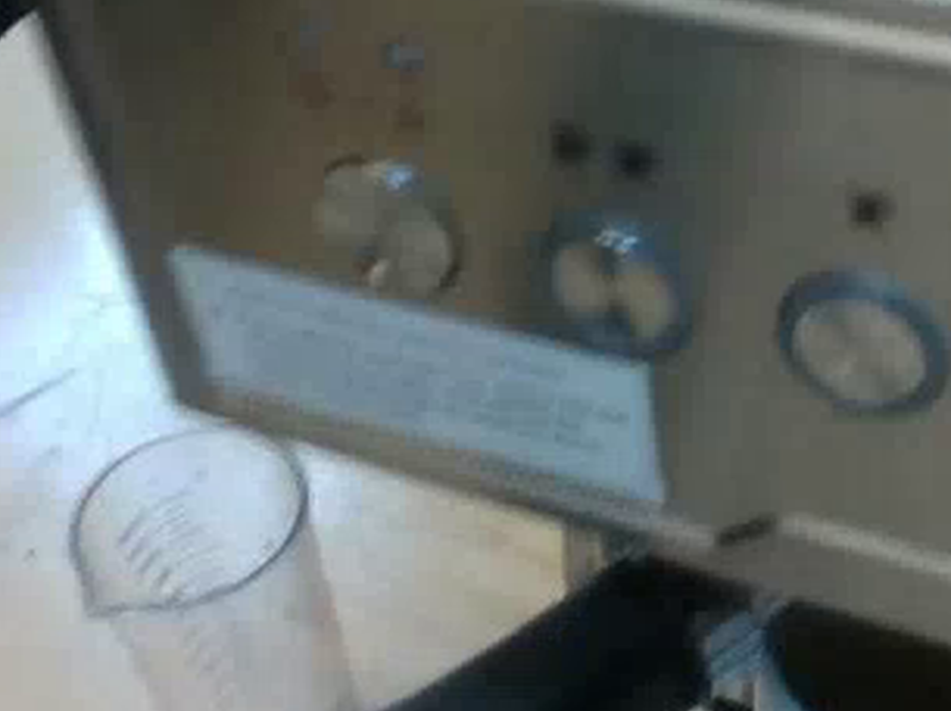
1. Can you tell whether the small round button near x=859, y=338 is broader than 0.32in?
Yes
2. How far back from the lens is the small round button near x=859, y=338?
Depth: 20.7cm.
